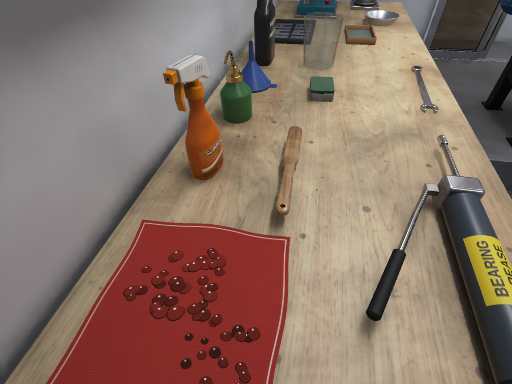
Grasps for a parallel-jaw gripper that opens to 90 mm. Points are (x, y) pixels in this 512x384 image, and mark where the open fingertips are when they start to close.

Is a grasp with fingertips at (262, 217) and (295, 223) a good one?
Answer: No

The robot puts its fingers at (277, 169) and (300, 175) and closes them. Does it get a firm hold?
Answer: Yes

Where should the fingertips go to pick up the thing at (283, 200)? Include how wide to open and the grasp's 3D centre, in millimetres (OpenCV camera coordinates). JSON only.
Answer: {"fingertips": [[277, 172], [301, 174]], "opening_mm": 49, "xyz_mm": [67, -37, 575]}

